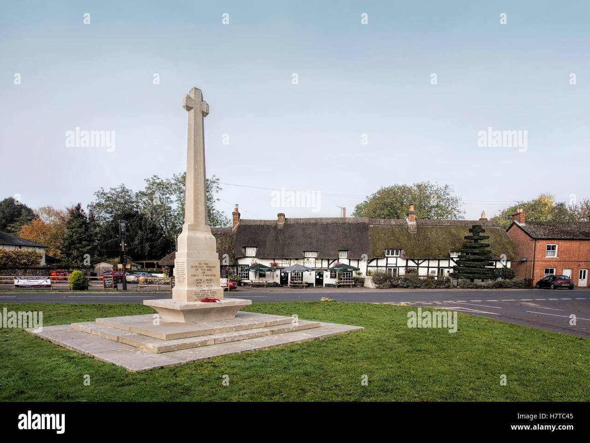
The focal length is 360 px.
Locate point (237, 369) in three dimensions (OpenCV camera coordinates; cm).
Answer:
(-104, 269, 659)

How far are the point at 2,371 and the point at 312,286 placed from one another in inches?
1339

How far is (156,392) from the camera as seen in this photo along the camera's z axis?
210 inches

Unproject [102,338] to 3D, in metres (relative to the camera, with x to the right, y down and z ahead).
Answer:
(-4.87, 2.95, 9.19)

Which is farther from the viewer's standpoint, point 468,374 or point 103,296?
point 103,296

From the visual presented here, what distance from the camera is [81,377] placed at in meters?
6.03

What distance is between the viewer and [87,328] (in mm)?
9917

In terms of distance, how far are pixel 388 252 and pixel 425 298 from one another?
53.2 feet

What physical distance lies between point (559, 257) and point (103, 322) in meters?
46.1

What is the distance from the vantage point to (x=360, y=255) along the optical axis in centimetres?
4017

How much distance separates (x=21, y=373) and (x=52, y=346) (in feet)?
7.59

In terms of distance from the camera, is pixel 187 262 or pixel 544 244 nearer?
pixel 187 262

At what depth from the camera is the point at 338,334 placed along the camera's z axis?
10.2m

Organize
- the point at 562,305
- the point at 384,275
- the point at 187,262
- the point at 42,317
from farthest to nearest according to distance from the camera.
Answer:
the point at 384,275 → the point at 562,305 → the point at 42,317 → the point at 187,262

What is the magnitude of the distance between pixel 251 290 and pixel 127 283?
49.9 feet

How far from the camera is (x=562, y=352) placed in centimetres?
859

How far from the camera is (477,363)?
742cm

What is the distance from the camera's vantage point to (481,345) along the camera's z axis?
908cm

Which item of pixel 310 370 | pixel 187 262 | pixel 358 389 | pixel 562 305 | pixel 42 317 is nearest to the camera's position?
pixel 358 389

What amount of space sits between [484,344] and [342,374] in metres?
4.98

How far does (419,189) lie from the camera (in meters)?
63.4

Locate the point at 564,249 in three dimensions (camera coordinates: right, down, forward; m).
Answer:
(30.11, 3.19, 40.41)
